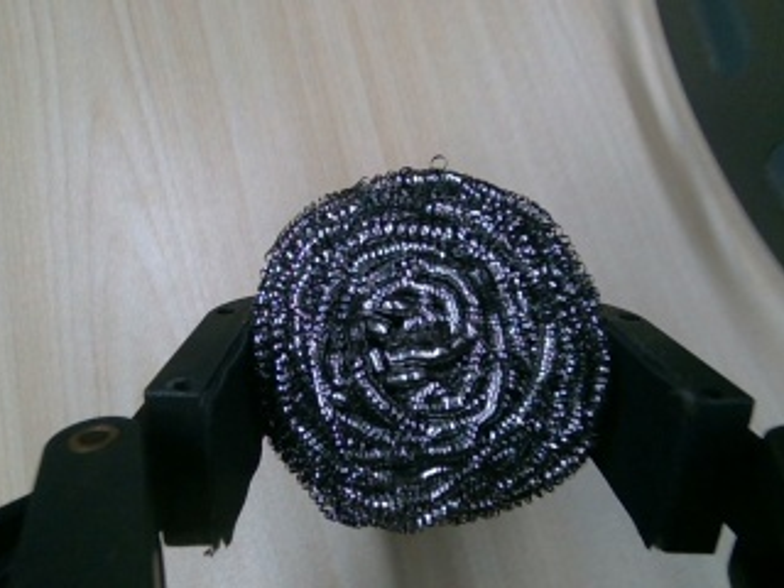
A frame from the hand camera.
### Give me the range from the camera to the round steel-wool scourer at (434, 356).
Close to 6.5 cm.

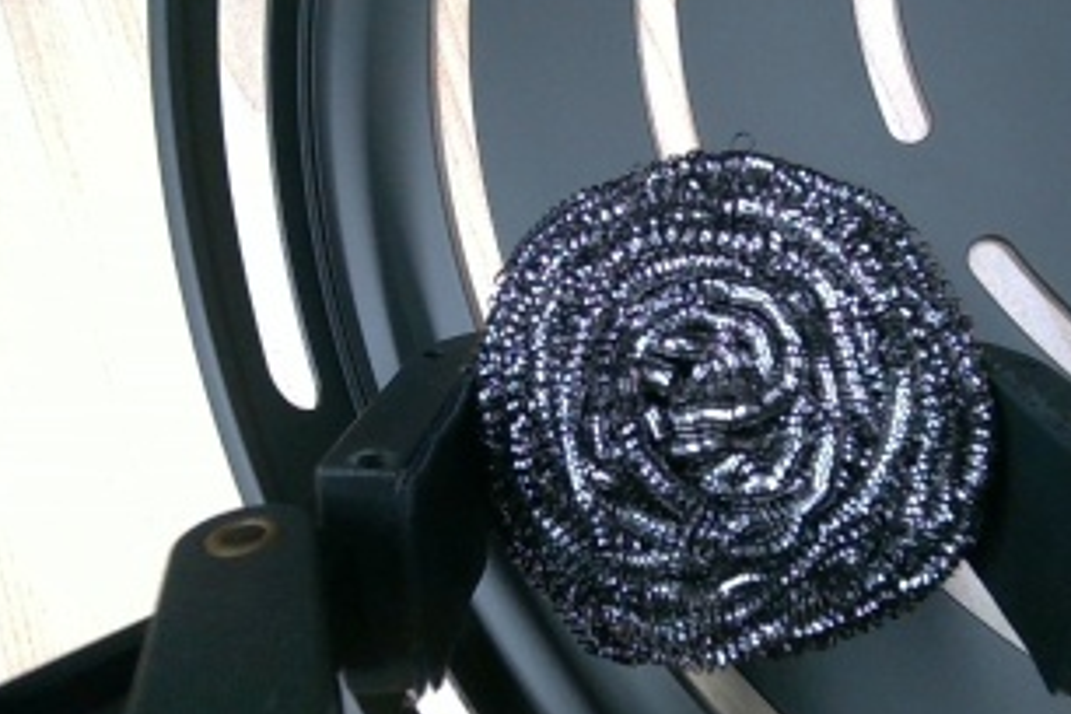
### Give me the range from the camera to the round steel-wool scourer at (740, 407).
Close to 7.4 cm.

